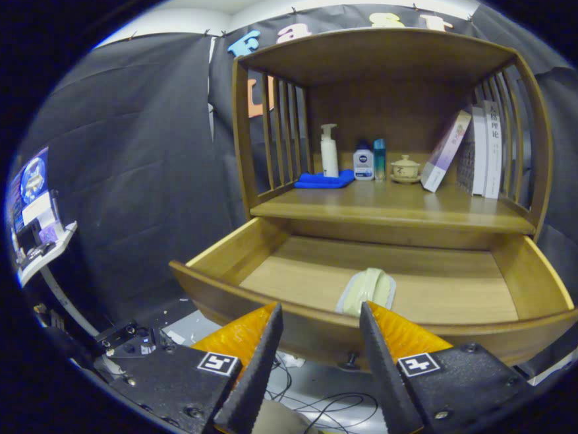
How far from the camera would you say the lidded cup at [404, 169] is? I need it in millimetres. 498
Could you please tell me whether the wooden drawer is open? Yes, the wooden drawer is pulled open.
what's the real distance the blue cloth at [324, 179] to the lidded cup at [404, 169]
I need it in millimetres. 219
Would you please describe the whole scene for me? A wooden cabinet with slatted sides and an upper shelf stands in front of dark wall coverings, with a few bottles, a small lidded pot and some books on the shelf. Its front compartment is pulled out and holds a pale item. Two gripper fingers with orange parts and black-and-white markers reach in from the bottom, and cables lie on the floor below.
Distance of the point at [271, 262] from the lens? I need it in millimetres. 443
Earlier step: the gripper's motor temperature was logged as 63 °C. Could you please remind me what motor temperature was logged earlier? It was 63 °C.
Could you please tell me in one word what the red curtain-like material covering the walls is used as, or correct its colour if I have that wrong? Black.
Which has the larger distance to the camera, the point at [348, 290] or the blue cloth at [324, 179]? blue cloth at [324, 179]
